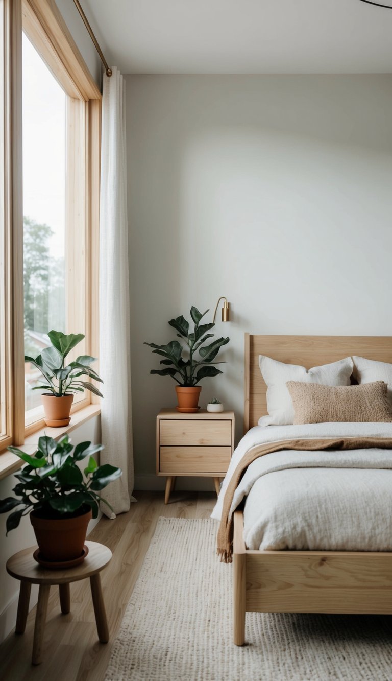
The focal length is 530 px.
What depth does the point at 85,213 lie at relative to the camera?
3.21 metres

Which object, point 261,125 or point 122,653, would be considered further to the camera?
point 261,125

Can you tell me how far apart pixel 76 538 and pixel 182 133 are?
2.87 metres

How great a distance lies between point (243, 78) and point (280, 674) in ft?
11.4

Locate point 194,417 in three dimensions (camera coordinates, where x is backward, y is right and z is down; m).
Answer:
(-3.31, -0.01, 0.48)

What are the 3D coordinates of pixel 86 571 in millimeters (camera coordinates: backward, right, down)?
(-1670, -347, 728)

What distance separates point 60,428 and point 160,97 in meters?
2.46

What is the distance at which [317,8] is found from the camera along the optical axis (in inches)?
112

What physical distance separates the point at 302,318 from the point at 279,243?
540 mm

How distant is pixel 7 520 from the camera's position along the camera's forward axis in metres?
1.59

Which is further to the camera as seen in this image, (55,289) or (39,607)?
(55,289)

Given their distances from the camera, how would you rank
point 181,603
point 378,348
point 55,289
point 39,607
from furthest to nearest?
point 378,348 → point 55,289 → point 181,603 → point 39,607

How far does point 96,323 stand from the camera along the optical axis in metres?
3.27

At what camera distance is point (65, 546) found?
5.60 feet

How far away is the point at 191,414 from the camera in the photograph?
3.37 m

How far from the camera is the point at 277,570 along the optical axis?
71.1 inches

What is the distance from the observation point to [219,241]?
368cm

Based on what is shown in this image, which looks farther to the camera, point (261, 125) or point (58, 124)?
point (261, 125)

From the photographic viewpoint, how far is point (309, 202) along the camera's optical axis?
3.66 m

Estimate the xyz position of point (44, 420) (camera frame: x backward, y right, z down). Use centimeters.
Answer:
(-245, -70, 37)

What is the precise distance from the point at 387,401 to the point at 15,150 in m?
2.33

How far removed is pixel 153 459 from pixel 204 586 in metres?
1.50

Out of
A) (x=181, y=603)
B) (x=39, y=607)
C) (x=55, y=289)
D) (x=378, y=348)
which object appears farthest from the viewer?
(x=378, y=348)
